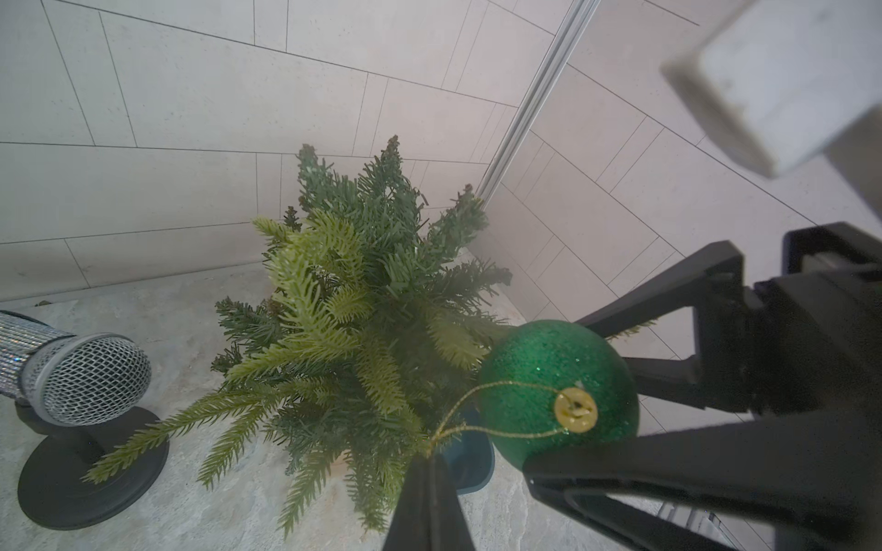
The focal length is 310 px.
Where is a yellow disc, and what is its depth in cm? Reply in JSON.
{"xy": [574, 404], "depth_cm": 9.8}
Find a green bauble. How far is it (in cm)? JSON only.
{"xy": [556, 354], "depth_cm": 11.2}
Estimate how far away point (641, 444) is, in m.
0.085
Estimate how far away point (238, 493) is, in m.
0.360
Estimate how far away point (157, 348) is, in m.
0.424
